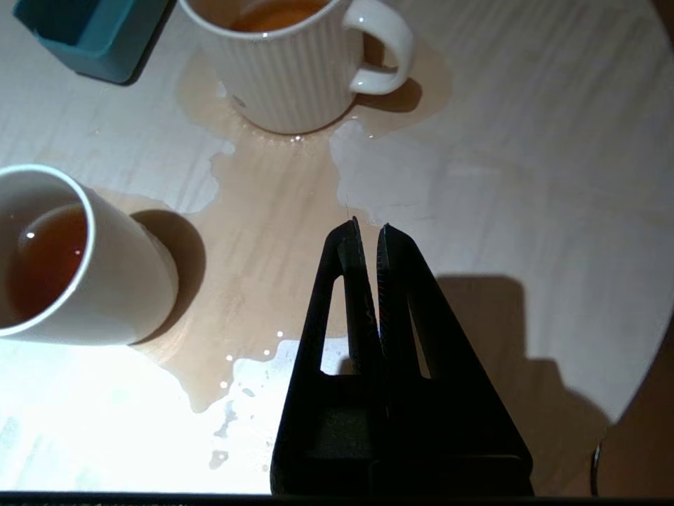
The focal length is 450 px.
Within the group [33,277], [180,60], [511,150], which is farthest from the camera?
[180,60]

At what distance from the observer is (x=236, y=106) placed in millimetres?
293

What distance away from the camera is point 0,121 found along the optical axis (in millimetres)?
326

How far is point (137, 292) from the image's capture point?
0.739 ft

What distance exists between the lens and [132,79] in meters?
0.326

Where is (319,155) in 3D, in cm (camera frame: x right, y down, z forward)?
(-1.1, -6.3, 29.5)

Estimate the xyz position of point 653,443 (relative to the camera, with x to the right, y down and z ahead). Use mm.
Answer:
(338, 203, 475)

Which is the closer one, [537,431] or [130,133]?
[537,431]

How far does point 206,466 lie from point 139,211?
0.543 ft

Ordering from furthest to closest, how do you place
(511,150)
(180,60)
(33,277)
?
(180,60), (511,150), (33,277)

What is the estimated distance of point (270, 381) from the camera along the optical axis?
25.8cm

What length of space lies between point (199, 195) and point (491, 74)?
0.208 metres

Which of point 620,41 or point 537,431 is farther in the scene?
point 620,41

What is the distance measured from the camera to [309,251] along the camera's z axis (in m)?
0.277

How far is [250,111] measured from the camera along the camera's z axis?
0.921 feet

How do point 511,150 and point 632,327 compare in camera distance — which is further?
point 511,150

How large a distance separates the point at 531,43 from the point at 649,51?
7.3 cm

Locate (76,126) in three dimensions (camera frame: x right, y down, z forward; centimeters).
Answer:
(-18.6, -9.0, 32.1)

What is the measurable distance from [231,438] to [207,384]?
0.109 ft

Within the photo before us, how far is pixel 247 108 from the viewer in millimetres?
279

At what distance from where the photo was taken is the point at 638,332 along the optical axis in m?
0.239

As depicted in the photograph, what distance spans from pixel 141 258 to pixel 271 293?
0.257 ft

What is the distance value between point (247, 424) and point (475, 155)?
0.210 meters
